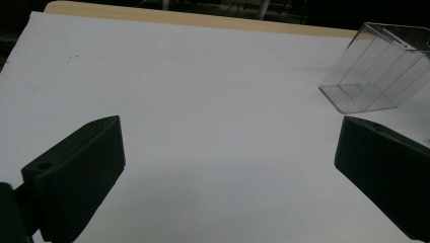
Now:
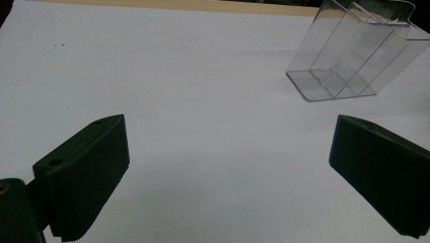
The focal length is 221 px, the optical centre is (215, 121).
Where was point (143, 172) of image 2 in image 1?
[154, 181]
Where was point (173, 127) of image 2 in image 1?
[182, 138]
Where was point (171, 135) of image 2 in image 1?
[180, 146]
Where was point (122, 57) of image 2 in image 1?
[133, 69]
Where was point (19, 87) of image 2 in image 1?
[36, 96]
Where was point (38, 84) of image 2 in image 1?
[53, 93]
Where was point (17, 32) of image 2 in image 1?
[34, 43]
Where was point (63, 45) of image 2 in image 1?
[77, 56]
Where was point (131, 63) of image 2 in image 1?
[141, 75]
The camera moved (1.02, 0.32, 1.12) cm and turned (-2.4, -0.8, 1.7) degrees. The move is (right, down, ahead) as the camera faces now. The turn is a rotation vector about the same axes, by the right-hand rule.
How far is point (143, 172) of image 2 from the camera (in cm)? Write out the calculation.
In image 1: (154, 181)
Lens distortion: small
Without the rotation = (154, 181) rotated by (2.4, 0.8, -1.7) degrees = (160, 173)
Parallax in x = 160 - 143 = 17 px
Pixels from centre = 160 - 215 = -55 px
Depth = (focal length * move right - pixels from centre * move ahead) / parallax = (221 * 1.02 - (-55) * 1.12) / 17 = (225.42 - (-61.6)) / 17 = 287.02 / 17 = 16.9 cm
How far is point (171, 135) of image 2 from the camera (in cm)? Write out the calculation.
In image 1: (180, 146)
Lens distortion: small
Without the rotation = (180, 146) rotated by (2.4, 0.8, -1.7) degrees = (184, 138)
Parallax in x = 184 - 171 = 13 px
Pixels from centre = 184 - 215 = -31 px
Depth = (focal length * move right - pixels from centre * move ahead) / parallax = (221 * 1.02 - (-31) * 1.12) / 13 = (225.42 - (-34.72)) / 13 = 260.14 / 13 = 20.0 cm
